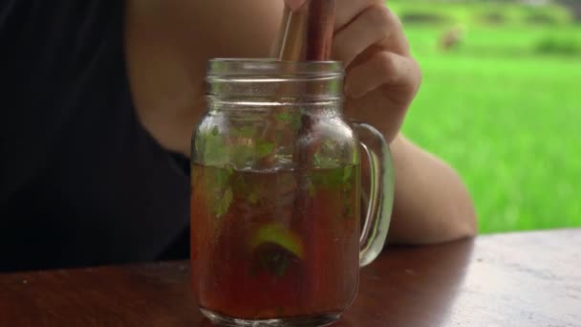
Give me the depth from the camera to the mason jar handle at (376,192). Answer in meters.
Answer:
Roughly 0.701 metres
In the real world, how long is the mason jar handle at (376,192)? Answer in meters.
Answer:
Roughly 0.072 metres
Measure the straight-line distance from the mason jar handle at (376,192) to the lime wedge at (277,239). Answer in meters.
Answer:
Roughly 0.099 metres
